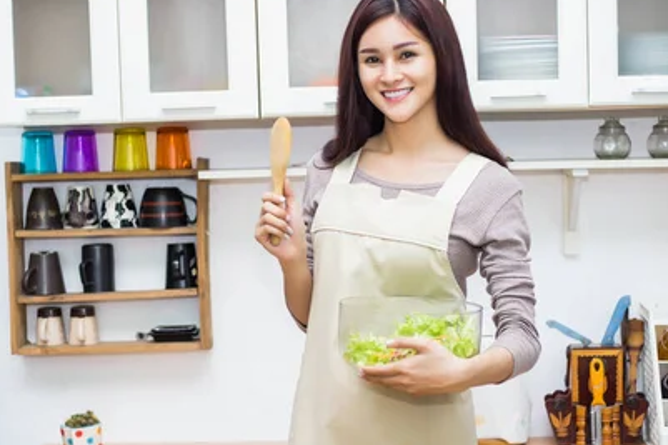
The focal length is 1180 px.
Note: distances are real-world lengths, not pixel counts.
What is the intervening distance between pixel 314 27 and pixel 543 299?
0.95 metres

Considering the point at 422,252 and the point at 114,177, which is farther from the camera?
the point at 114,177

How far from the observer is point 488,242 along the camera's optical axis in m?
1.87

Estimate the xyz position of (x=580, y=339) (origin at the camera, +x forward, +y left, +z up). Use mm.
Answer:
(2911, -602, -285)

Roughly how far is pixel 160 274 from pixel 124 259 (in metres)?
0.11

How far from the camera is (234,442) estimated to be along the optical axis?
312cm

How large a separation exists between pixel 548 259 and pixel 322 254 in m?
1.29

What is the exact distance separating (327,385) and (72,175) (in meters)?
1.33

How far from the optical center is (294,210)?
1.86 m

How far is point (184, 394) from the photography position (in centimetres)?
314

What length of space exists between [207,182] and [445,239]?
4.23 feet

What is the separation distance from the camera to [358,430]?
72.6 inches

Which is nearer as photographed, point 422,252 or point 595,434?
point 422,252

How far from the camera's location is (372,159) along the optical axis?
1.98m

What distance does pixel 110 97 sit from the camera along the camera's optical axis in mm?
2743

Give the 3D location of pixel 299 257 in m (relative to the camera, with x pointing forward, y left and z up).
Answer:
(1.92, 0.06, -0.06)

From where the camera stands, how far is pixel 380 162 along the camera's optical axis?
1.97 metres

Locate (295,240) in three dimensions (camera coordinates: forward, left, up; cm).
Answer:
(190, 6, -3)

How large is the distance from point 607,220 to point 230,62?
108 cm

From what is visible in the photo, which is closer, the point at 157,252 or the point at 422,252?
the point at 422,252

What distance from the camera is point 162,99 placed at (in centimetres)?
274
